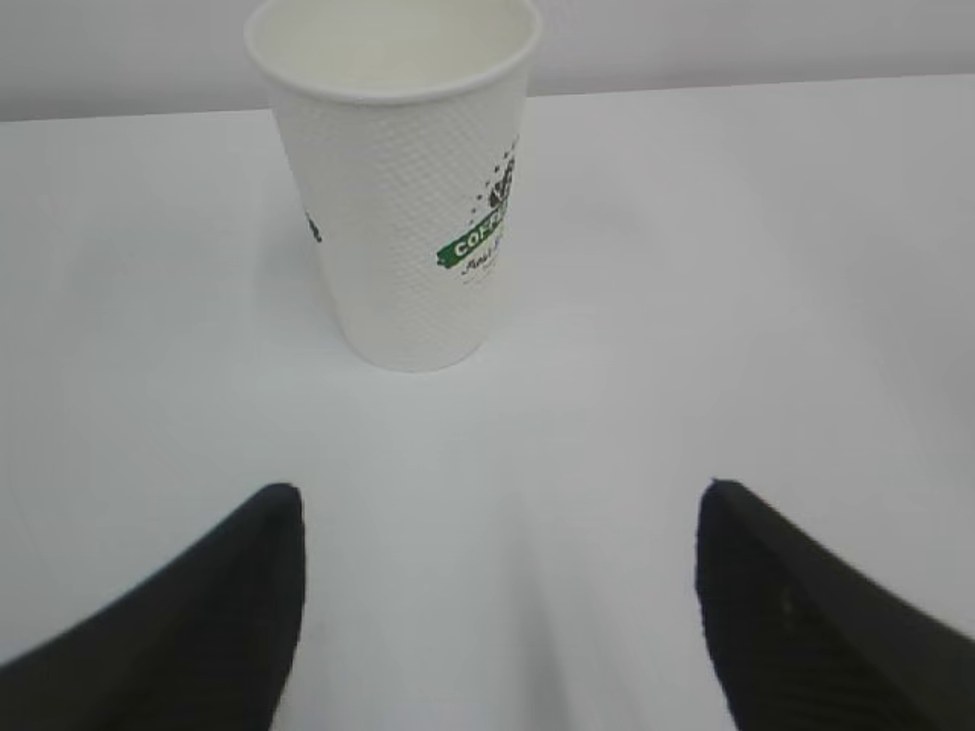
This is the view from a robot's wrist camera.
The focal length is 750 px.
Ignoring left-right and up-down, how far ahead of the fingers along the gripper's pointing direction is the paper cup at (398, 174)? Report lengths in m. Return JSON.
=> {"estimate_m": 0.108}
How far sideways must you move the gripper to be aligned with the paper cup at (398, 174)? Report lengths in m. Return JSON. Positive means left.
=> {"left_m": 0.028}
